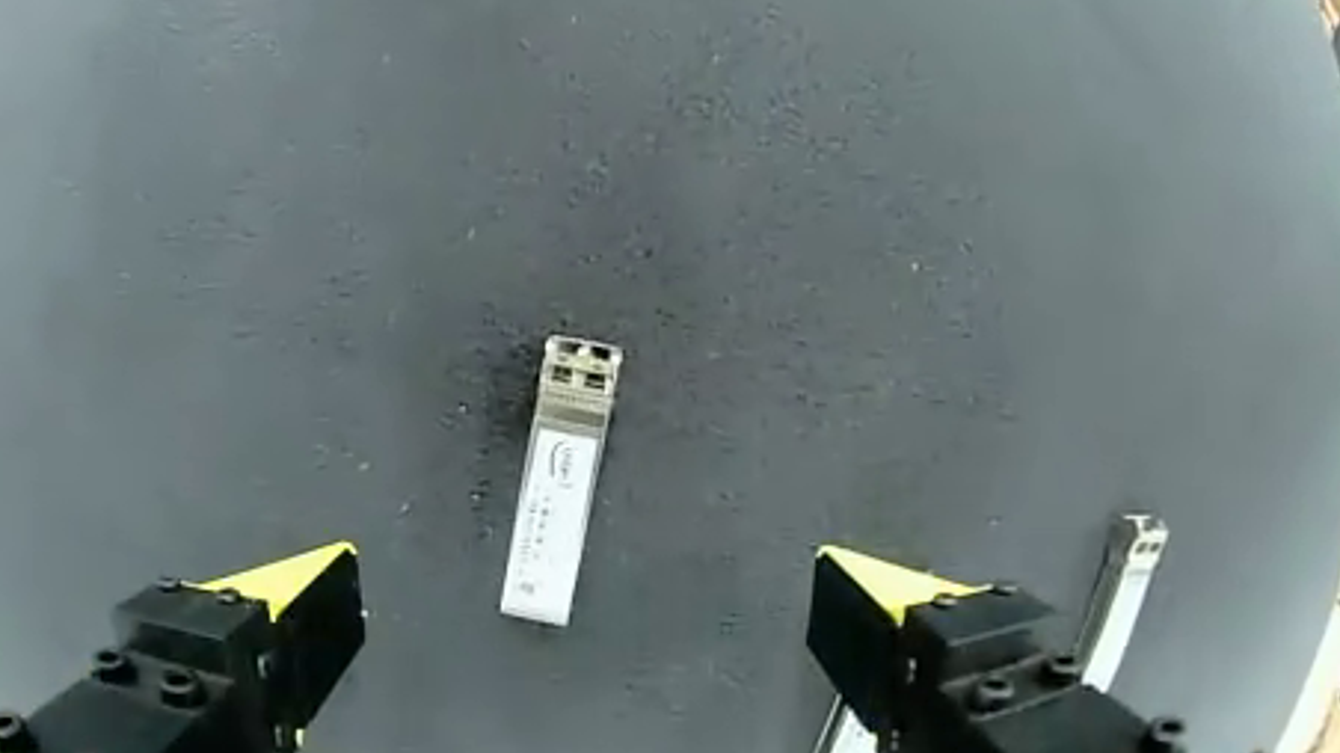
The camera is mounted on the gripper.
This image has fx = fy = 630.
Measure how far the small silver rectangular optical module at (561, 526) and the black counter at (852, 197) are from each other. 0.091 metres
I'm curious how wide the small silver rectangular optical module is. 0.014 metres
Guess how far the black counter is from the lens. 0.123 metres
